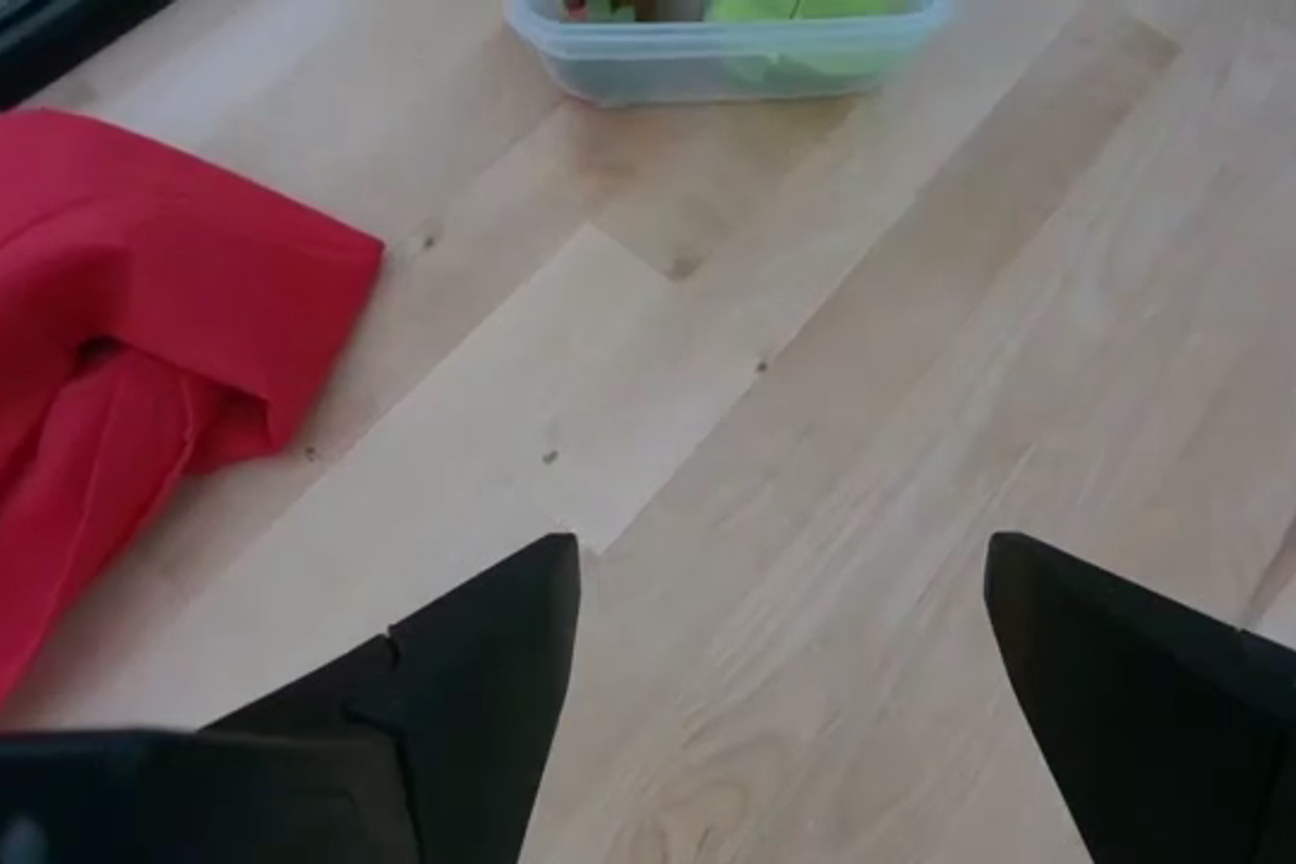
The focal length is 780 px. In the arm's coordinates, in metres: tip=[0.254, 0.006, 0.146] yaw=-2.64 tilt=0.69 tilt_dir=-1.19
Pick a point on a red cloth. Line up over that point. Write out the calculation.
Red cloth: pixel (154, 289)
Going straight down, the gripper lands at: (705, 654)
Error right in the image ≈ -0.173 m
Error up in the image ≈ 0.105 m
Image right, in the arm's axes = (cos(yaw), sin(yaw)) = (cos(-2.64), sin(-2.64)) = (-0.877, -0.481)
Image up, in the arm's axes = (-sin(yaw), cos(yaw)) = (0.481, -0.877)
Move = error right × image right + error up × image up = -0.173 × (-0.877, -0.481) + 0.105 × (0.481, -0.877) = (0.202, -0.009) m
Goal = tip + move = (0.254, 0.006) + (0.202, -0.009) = (0.456, -0.003) m
Distance to move = √(0.202² + (-0.009)²) = 0.202 m
Lined up already (within 0.02 m)? 0.202 ≥ 0.02, so no
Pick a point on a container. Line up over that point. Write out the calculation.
Container: pixel (694, 61)
Going straight down, the gripper lands at: (705, 654)
Error right in the image ≈ -0.007 m
Error up in the image ≈ 0.217 m
Image right, in the arm's axes = (cos(yaw), sin(yaw)) = (cos(-2.64), sin(-2.64)) = (-0.877, -0.481)
Image up, in the arm's axes = (-sin(yaw), cos(yaw)) = (0.481, -0.877)
Move = error right × image right + error up × image up = -0.007 × (-0.877, -0.481) + 0.217 × (0.481, -0.877) = (0.111, -0.187) m
Goal = tip + move = (0.254, 0.006) + (0.111, -0.187) = (0.365, -0.181) m
Distance to move = √(0.111² + (-0.187)²) = 0.217 m
Lined up already (within 0.02 m)? 0.217 ≥ 0.02, so no
